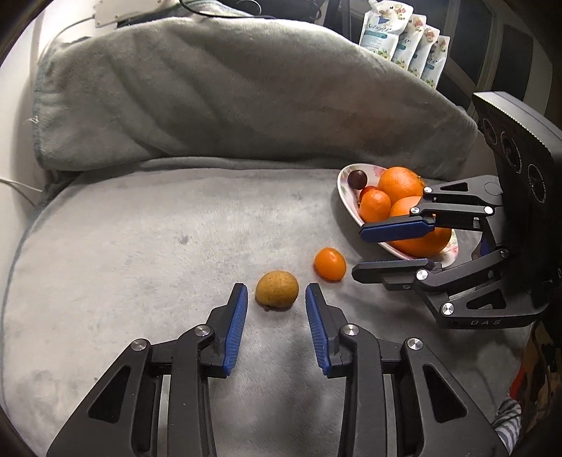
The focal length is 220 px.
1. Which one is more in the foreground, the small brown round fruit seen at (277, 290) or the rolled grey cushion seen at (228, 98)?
Going with the small brown round fruit.
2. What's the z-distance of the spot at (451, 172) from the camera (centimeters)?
Close to 39.5 centimeters.
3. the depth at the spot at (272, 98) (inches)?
It's 8.2 inches away.
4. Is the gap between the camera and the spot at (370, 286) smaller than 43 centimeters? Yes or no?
yes
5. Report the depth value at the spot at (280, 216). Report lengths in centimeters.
21.7 centimeters from the camera.
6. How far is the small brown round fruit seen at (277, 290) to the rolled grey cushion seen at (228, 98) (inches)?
7.8 inches or so.
